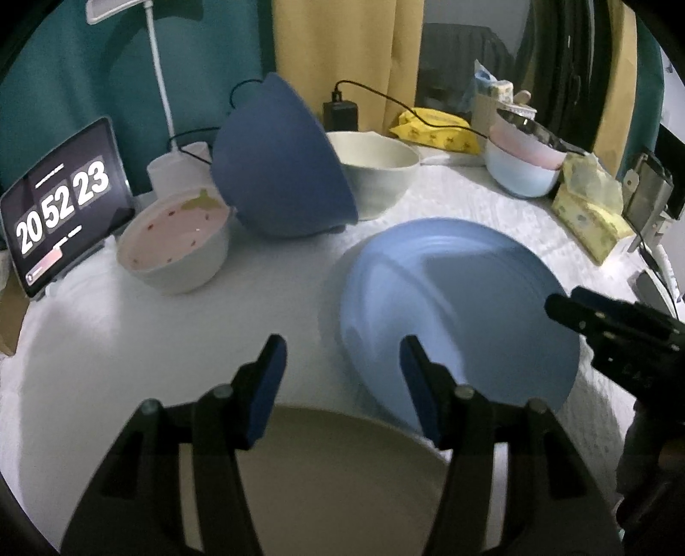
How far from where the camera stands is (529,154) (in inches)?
9.15

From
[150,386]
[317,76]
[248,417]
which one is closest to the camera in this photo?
[248,417]

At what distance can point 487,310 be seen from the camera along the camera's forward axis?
7.33 inches

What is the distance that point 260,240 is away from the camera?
25.5 centimetres

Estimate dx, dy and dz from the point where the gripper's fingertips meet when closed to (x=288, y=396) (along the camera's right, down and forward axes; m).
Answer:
(-0.034, 0.043, 0.025)

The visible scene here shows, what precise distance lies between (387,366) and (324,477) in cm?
8.1

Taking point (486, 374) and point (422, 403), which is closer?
point (422, 403)

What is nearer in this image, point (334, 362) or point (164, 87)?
point (334, 362)

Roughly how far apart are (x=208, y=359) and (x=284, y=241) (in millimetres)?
133

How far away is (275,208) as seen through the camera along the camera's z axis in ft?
0.602

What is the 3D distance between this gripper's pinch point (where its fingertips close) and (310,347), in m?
0.055

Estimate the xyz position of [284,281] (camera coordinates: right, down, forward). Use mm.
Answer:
(-48, 4, 219)

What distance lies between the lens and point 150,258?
212mm

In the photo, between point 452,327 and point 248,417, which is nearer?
point 248,417

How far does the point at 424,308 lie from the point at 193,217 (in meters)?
0.239

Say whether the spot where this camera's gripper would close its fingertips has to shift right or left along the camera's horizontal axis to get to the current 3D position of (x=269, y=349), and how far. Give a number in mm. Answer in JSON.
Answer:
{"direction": "left", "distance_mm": 29}

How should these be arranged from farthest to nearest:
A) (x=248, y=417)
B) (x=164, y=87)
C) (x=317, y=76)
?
(x=317, y=76)
(x=164, y=87)
(x=248, y=417)

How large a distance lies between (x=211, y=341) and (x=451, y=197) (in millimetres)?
307

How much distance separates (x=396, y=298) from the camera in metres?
0.195

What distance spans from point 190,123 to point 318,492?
0.427 metres

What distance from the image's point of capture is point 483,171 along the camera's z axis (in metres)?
0.352

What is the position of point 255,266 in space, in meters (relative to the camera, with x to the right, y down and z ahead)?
(-0.078, -0.009, 0.231)

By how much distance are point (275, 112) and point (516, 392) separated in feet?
0.828

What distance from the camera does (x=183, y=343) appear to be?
0.177 meters

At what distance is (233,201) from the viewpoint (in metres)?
0.185

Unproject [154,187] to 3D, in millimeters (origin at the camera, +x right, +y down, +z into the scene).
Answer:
(-253, -120, 276)

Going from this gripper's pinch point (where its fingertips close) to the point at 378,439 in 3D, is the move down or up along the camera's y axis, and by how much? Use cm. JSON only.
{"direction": "down", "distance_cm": 5.0}
